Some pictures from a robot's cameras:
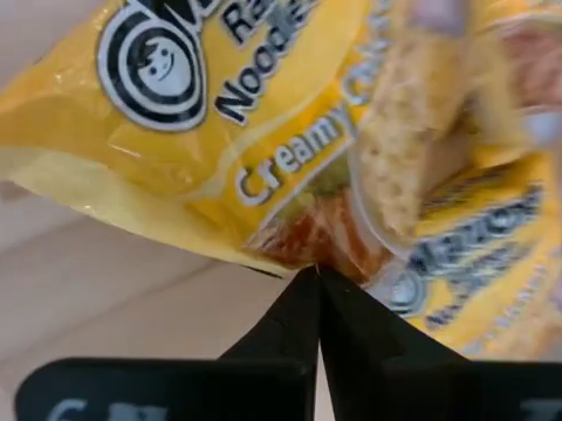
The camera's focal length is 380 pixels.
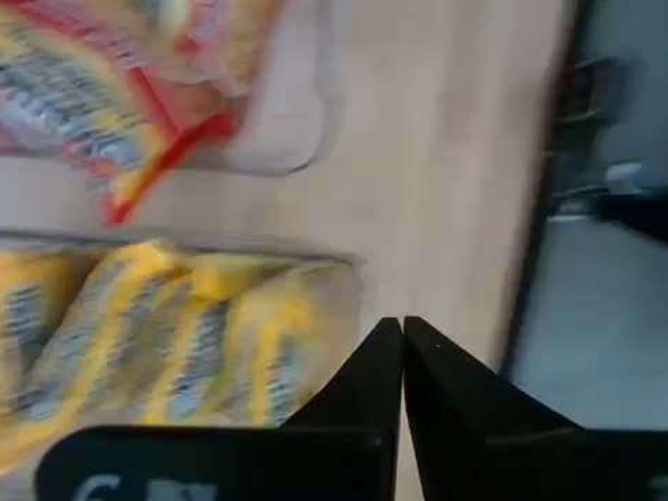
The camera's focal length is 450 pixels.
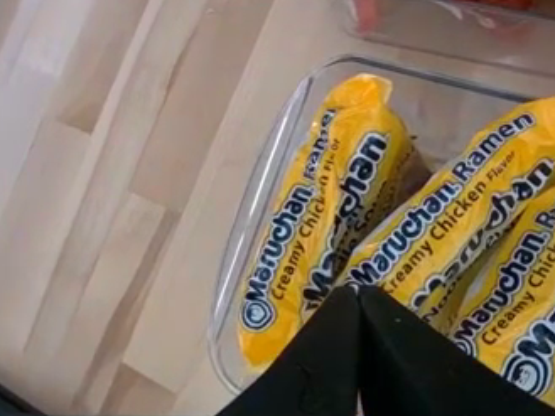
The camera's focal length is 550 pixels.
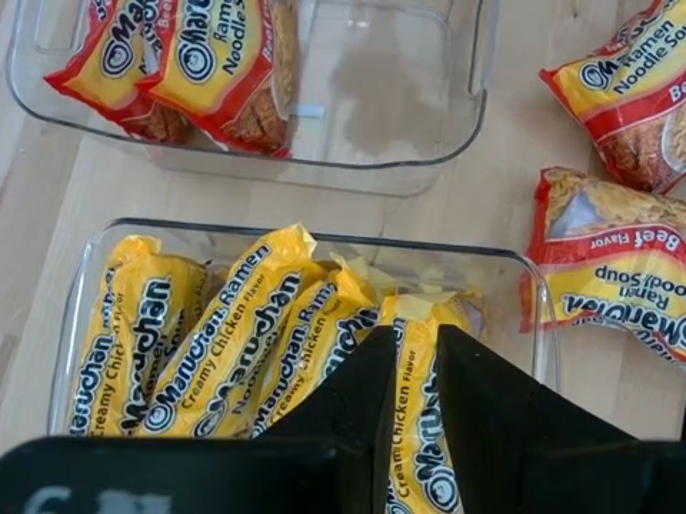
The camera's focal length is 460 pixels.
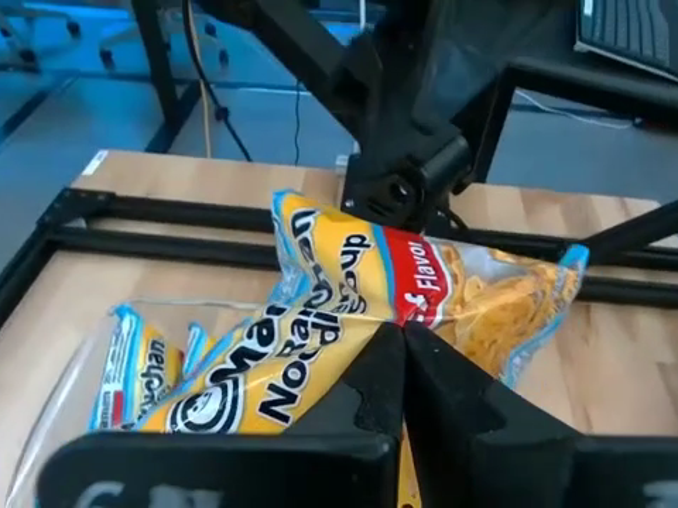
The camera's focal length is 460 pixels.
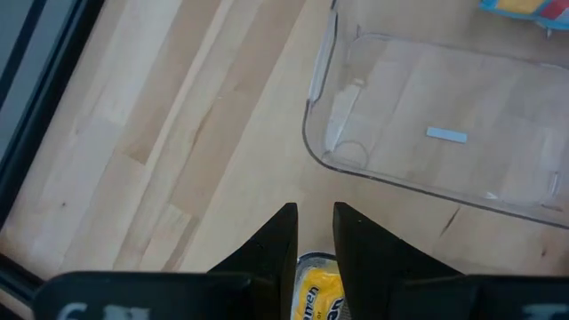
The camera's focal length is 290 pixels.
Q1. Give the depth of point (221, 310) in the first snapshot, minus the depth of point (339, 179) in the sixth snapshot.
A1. -159 mm

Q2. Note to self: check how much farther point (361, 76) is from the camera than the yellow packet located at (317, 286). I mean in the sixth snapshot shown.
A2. ~108 mm

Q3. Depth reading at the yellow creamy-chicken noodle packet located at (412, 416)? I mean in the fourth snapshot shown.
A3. ~220 mm

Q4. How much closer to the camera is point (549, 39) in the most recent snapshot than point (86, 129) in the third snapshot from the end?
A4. 76 mm

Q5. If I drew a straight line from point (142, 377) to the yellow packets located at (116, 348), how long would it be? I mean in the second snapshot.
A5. ~24 mm

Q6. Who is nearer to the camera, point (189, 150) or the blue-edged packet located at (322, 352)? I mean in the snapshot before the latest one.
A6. the blue-edged packet located at (322, 352)

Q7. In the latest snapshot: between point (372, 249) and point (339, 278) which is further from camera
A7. point (339, 278)

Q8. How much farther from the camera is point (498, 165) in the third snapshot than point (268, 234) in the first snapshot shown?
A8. 133 mm

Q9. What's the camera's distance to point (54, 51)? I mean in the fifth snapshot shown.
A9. ~2690 mm

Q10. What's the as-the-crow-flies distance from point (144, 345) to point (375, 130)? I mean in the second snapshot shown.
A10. ~231 mm

